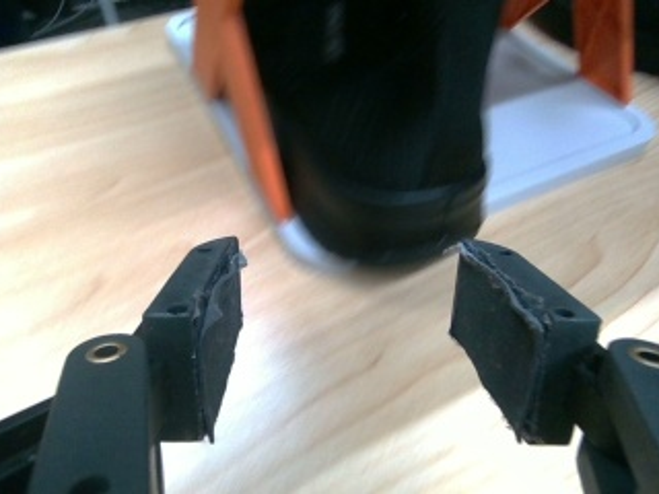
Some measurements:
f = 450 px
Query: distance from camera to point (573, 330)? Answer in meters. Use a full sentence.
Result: In this image, the depth of point (573, 330) is roughly 0.071 m.
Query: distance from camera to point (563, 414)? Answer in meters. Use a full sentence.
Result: In this image, the depth of point (563, 414) is roughly 0.076 m.
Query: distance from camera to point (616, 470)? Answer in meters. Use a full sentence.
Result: In this image, the depth of point (616, 470) is roughly 0.065 m.
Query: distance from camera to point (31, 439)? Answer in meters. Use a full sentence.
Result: In this image, the depth of point (31, 439) is roughly 0.058 m.
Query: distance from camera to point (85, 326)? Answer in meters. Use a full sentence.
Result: In this image, the depth of point (85, 326) is roughly 0.204 m.
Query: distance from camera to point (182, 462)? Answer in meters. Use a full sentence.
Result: In this image, the depth of point (182, 462) is roughly 0.176 m.
